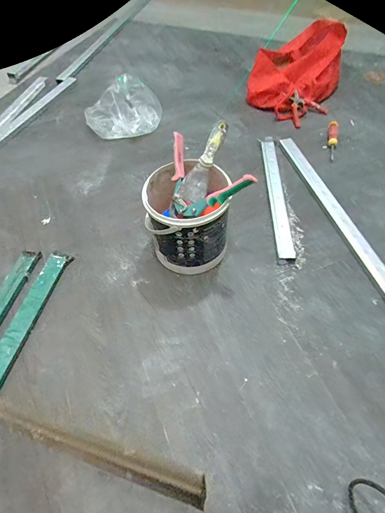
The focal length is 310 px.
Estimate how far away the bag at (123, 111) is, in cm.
104.4
